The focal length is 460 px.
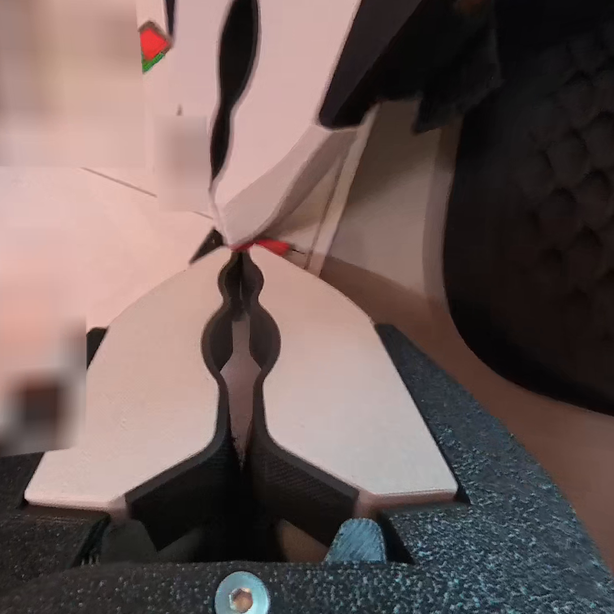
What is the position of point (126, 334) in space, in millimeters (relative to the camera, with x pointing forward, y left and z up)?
(90, 38, -5)

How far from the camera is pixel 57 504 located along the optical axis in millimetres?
61

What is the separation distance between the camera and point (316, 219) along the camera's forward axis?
0.160m

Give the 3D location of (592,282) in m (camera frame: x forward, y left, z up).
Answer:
(0.165, -0.091, 0.009)

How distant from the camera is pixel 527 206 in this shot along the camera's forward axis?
162 millimetres

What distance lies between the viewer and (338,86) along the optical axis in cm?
9.0

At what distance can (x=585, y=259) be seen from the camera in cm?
16.5

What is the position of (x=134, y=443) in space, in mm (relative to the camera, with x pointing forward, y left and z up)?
(70, 28, -21)

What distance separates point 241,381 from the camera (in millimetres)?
148

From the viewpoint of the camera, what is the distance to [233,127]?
0.363 feet

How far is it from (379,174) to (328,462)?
0.404ft

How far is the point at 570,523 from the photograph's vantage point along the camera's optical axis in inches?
2.67

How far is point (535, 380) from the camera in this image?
0.167 metres

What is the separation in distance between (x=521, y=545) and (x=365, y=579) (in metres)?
0.023
